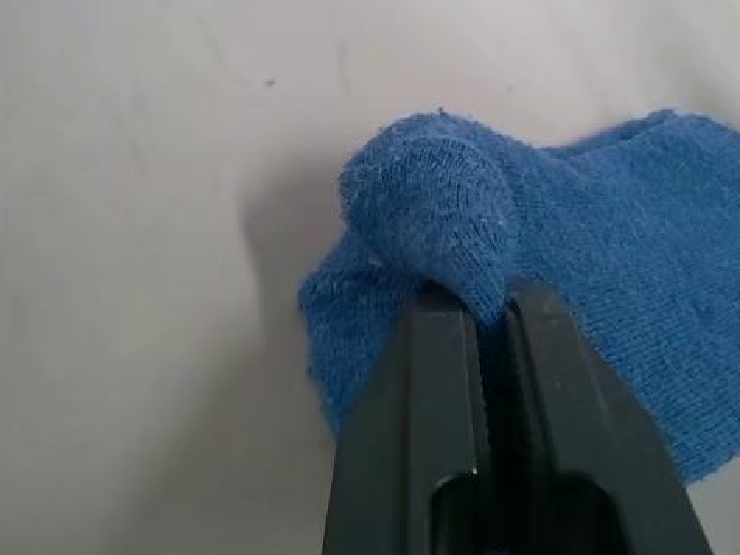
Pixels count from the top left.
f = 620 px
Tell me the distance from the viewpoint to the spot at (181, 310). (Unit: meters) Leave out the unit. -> 0.10
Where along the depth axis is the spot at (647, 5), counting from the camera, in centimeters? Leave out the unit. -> 25
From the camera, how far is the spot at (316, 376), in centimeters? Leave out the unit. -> 10
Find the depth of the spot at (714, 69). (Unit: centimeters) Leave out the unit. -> 24
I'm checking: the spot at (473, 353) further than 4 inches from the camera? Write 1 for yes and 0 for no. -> 0
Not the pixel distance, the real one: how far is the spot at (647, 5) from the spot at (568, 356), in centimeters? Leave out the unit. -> 24
